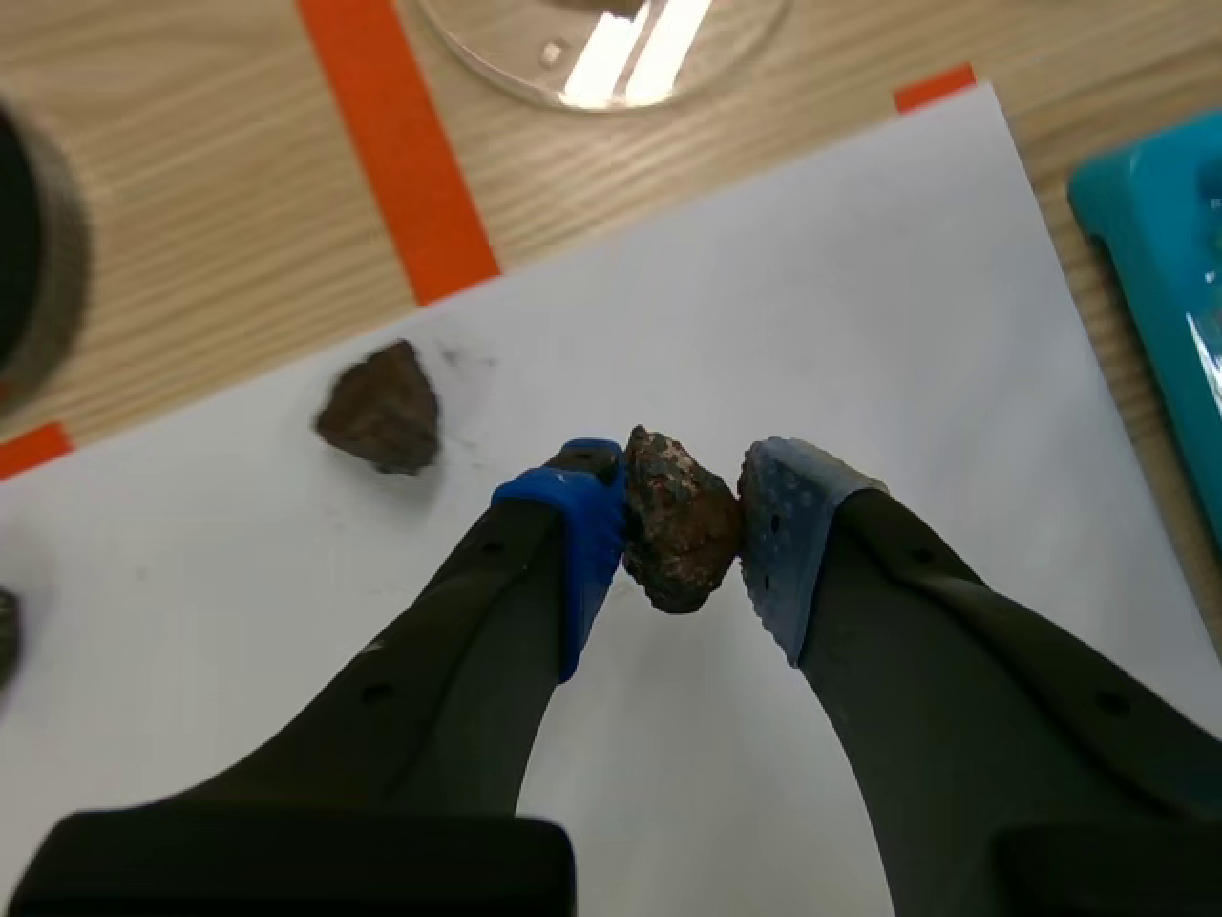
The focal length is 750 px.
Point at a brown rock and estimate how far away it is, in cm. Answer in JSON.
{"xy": [674, 507], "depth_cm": 14.0}
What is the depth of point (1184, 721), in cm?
7.0
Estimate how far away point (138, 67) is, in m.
0.164
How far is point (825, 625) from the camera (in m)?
0.118
